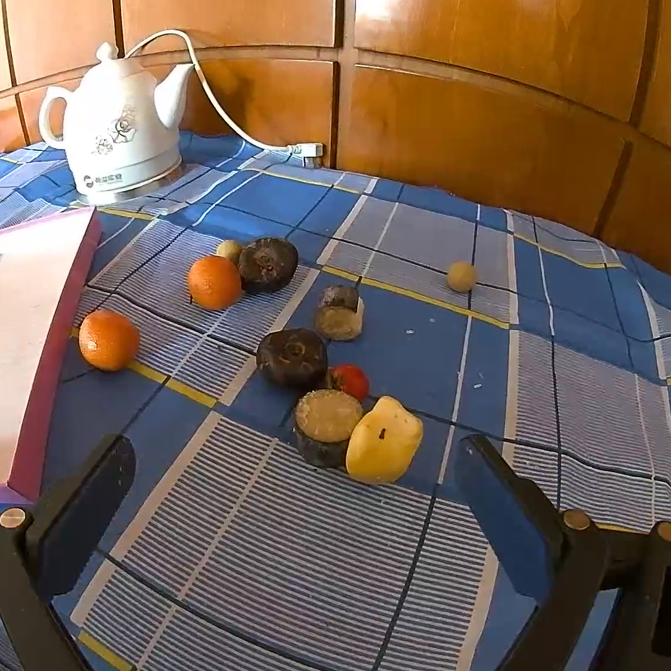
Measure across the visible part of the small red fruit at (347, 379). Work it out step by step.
Actual span ≈ 2.6 cm
Edge pixels: (329, 369), (369, 391)
Span in pixels = sqrt((369 - 329)^2 + (391 - 369)^2) = 46 px
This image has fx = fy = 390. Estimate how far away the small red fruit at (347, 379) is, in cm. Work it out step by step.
Distance = focal length * actual span / span in pixels = 390 * 2.6 / 46 = 22.0 cm
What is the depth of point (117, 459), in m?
0.091
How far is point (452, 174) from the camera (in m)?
0.444
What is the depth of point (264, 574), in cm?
15.0
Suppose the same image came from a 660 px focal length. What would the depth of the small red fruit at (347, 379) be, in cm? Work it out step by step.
Distance = focal length * actual span / span in pixels = 660 * 2.6 / 46 = 37.3 cm
